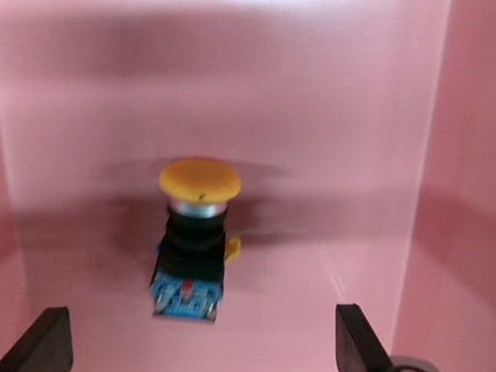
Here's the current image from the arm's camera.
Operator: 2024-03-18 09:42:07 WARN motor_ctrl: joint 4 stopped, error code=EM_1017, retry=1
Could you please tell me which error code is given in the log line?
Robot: The error code given is EM_1017.
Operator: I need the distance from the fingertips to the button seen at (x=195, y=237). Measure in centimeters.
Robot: The fingertips are 5.1 cm from the button seen at (x=195, y=237).
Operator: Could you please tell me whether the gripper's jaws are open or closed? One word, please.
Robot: Open
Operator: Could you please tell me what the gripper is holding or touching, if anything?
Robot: The gripper isn't holding anything between its jaws.
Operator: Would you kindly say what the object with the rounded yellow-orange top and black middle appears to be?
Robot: A mushroom-style push button
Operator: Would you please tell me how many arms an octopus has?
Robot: An octopus has eight arms.
